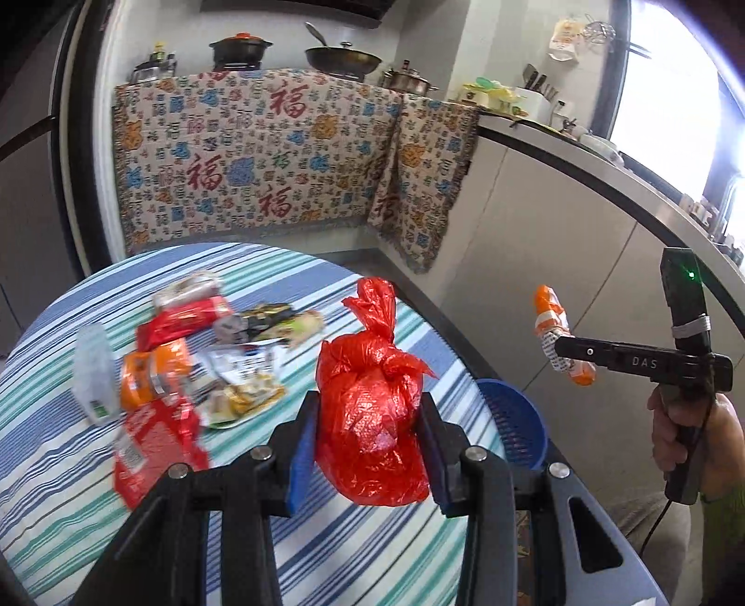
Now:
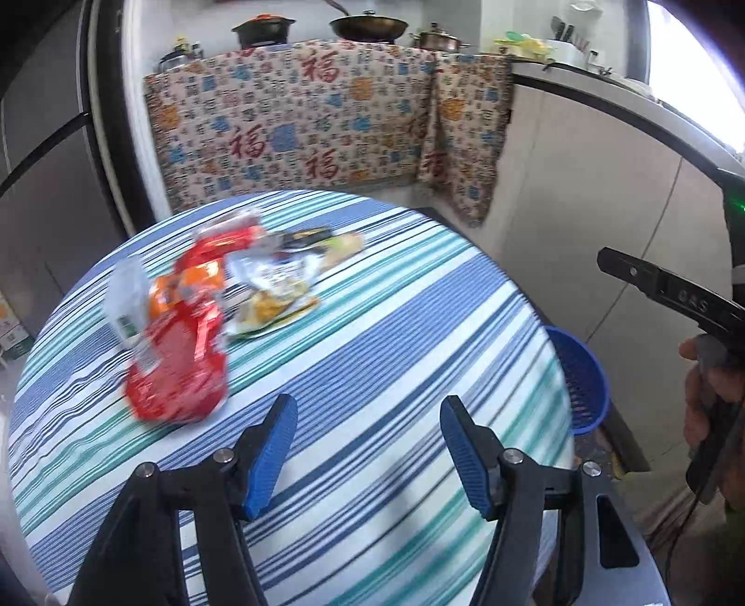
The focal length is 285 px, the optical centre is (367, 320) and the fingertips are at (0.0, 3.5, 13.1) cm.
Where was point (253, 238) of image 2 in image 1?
[216, 311]
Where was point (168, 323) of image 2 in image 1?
[148, 422]
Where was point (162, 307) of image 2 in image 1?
[135, 395]
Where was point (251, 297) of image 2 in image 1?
[221, 387]
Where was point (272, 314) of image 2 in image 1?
[244, 408]
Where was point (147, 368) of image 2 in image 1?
[133, 466]
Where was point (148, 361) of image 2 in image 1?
[133, 458]
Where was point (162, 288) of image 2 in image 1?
[132, 372]
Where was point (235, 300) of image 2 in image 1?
[202, 382]
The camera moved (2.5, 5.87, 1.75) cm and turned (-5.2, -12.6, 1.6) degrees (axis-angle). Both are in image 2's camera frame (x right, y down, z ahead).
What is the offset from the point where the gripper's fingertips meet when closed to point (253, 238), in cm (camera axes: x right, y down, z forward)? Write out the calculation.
Same point in image 1: (216, 311)
Lens distortion: too large to triangulate
Depth by eye: about 29.3 cm
Right of the camera: about -12.8 cm
Down from the camera: about -9.2 cm
From the fingertips = (right, down, depth) - fingertips = (-12.8, -9.2, 29.3) - (0.0, 3.5, 13.1) = (-12.8, -12.7, 16.2) cm
Between the fingers? no
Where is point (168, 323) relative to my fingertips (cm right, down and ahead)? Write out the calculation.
Same point in image 1: (148, 422)
Lens distortion: too large to triangulate
Depth by eye: about 17.1 cm
Right of the camera: about -14.6 cm
Down from the camera: about 0.2 cm
From the fingertips = (right, down, depth) - fingertips = (-14.6, 0.2, 17.1) - (0.0, 3.5, 13.1) = (-14.6, -3.3, 4.0) cm
Between the fingers? no
